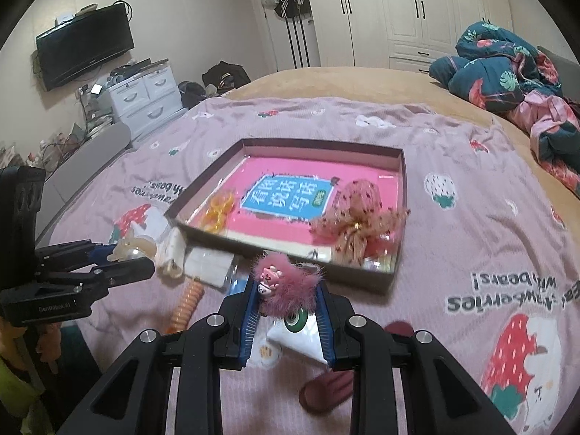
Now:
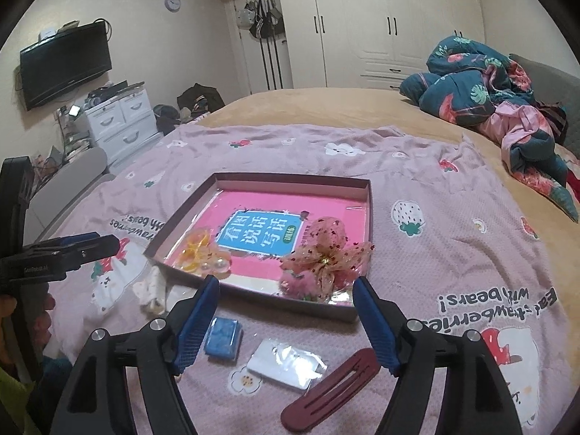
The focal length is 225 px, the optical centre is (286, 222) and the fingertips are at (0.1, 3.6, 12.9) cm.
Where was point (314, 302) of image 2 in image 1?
[347, 266]
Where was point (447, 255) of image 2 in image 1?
[480, 231]
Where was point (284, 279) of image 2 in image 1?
[313, 242]
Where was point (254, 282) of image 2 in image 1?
[280, 245]
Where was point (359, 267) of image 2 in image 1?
[393, 233]
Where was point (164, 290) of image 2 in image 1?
[183, 252]
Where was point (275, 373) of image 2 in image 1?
[297, 344]
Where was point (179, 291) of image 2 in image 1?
[199, 253]
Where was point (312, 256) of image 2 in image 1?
[344, 219]
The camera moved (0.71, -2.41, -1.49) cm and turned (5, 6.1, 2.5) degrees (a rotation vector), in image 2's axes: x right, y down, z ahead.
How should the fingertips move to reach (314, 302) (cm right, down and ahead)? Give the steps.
Same point in image 1: (347, 266)
Lens distortion: too large to triangulate
Depth by eye ~ 20.4 cm
Right of the camera ~ 2.7 cm
Down from the camera ~ 7.7 cm
From the fingertips = (right, down, depth) - fingertips = (2.7, 7.7, 20.4) - (0.1, 3.6, 12.9) = (2.6, 4.1, 7.5) cm
Would the fingertips close on that exact spot? no
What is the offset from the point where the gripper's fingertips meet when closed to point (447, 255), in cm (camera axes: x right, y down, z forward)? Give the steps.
Same point in image 1: (480, 231)
Lens distortion: too large to triangulate
Depth by eye ~ 24.6 cm
Right of the camera ~ 21.9 cm
Down from the camera ~ 4.5 cm
From the fingertips = (right, down, depth) - fingertips = (21.9, 4.5, 24.6) - (0.1, 3.6, 12.9) = (21.8, 0.9, 11.7) cm
Would the fingertips close on that exact spot? no
